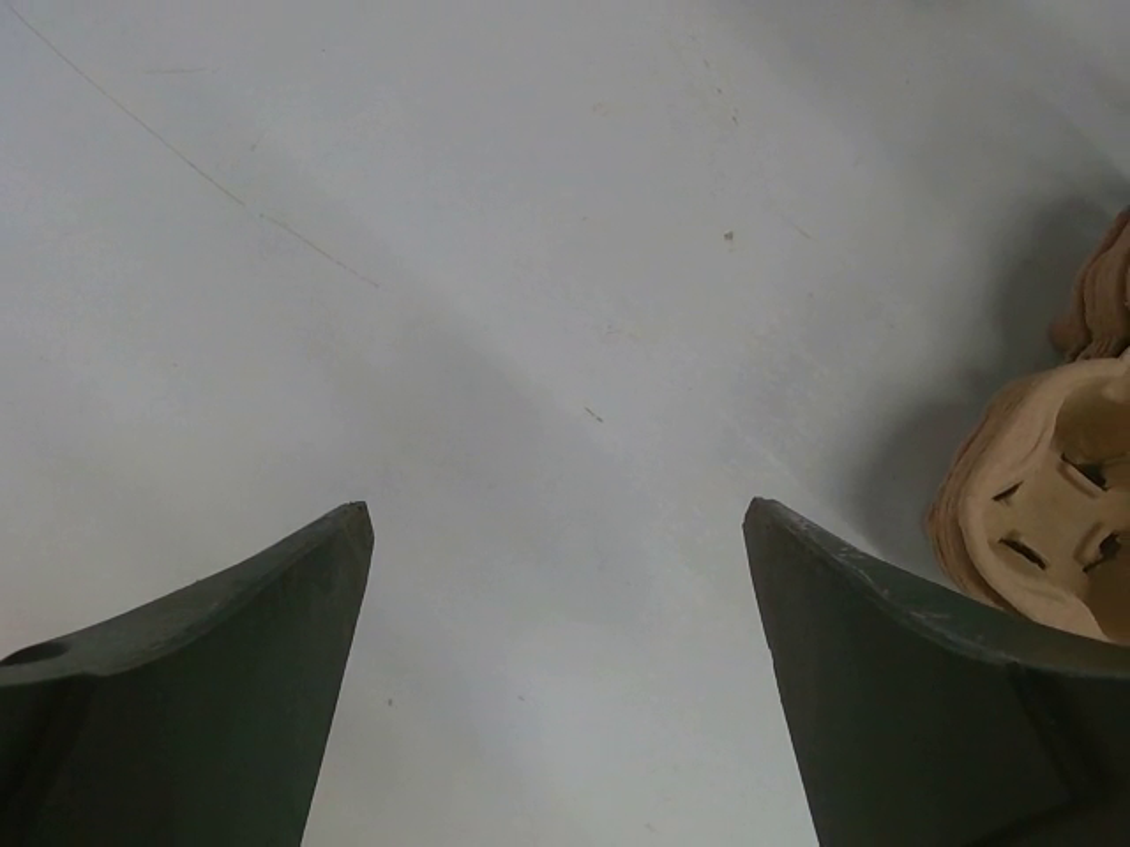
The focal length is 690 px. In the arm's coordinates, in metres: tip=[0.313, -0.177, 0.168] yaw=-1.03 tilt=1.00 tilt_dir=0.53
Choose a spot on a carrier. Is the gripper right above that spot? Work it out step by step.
Carrier: at (1051, 512)
Where the gripper would land: (559, 511)
Error right in the picture ≈ 0.201 m
Error up in the picture ≈ -0.002 m
Picture right, in the arm's axes = (cos(yaw), sin(yaw)) = (cos(-1.03), sin(-1.03)) = (0.515, -0.857)
Picture up, in the arm's axes = (-sin(yaw), cos(yaw)) = (0.857, 0.515)
Move = error right × picture right + error up × picture up = 0.201 × (0.515, -0.857) + (-0.002) × (0.857, 0.515) = (0.102, -0.173) m
Goal = tip + move = (0.313, -0.177) + (0.102, -0.173) = (0.415, -0.350) m
Distance to move = √(0.102² + (-0.173)²) = 0.201 m
Lined up (within 0.02 m)? 0.201 ≥ 0.02, so no
